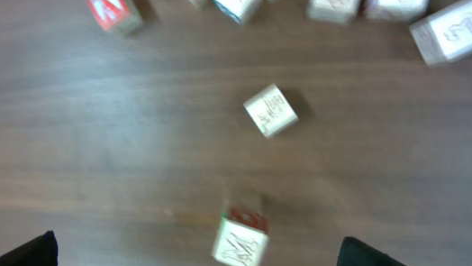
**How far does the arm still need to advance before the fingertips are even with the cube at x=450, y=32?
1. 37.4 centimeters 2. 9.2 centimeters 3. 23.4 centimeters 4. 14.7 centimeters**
4.

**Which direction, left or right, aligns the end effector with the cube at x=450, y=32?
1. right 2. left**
1.

